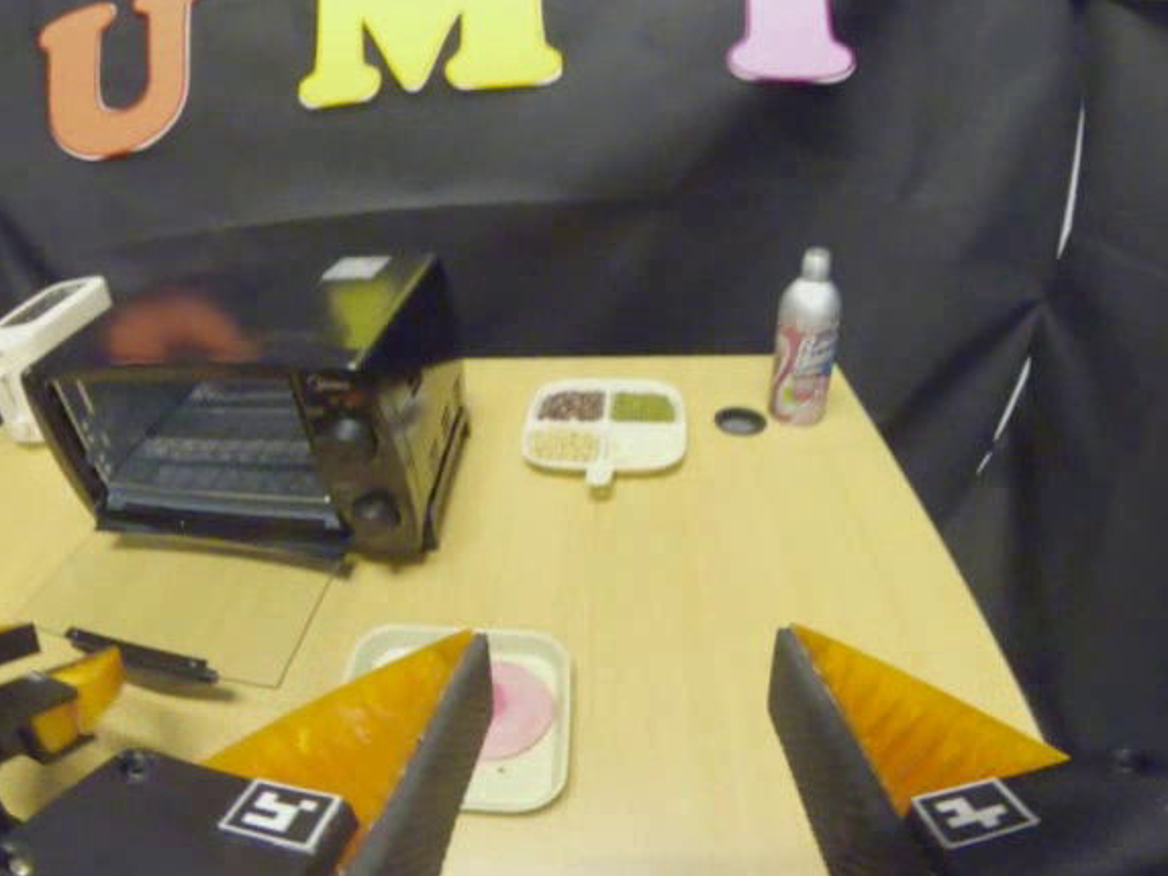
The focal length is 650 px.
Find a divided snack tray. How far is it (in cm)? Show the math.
Location: (603, 421)
Endpoints: (523, 432), (687, 432)
Size in pixels = 687 - 523 = 164 px
Actual size ≈ 15.7 cm
Depth = focal length * actual size / size in pixels = 650 * 15.7 / 164 = 62.2 cm
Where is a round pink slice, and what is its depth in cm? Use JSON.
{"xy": [521, 697], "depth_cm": 36.6}
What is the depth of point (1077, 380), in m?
0.79
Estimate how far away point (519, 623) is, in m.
0.42
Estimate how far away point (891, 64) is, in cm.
71.4
